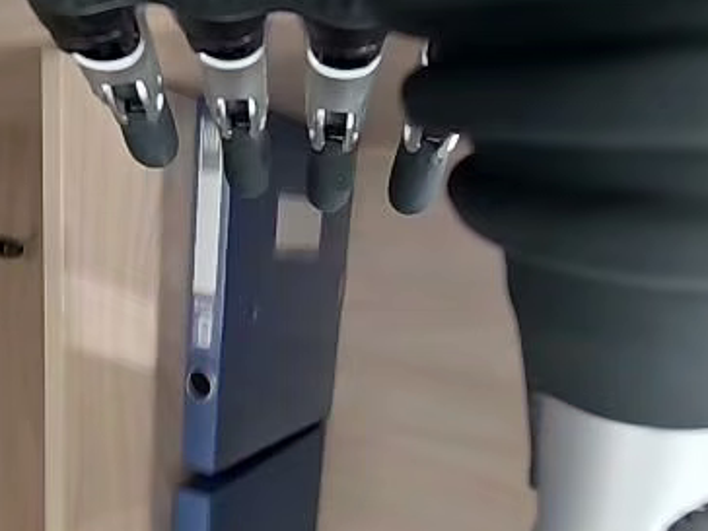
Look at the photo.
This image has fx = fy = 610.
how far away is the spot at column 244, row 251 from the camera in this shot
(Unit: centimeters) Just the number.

47.5

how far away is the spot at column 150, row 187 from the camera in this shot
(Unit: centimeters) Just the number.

42.9

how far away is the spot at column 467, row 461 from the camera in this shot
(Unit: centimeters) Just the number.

62.9

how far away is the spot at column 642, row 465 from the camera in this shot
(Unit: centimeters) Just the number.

6.8

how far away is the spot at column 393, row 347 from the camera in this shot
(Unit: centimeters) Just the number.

65.7

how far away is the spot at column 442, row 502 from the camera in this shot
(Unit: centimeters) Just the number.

63.7

